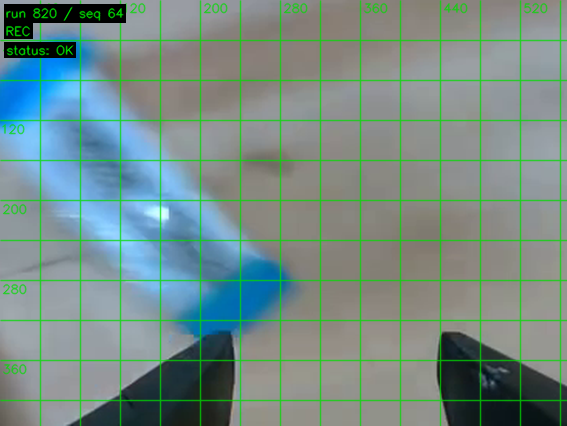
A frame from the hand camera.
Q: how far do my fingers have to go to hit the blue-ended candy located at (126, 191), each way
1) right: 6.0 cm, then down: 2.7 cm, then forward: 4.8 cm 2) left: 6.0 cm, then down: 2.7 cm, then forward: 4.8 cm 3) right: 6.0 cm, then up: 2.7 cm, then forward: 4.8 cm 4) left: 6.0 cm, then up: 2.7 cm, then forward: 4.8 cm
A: 4
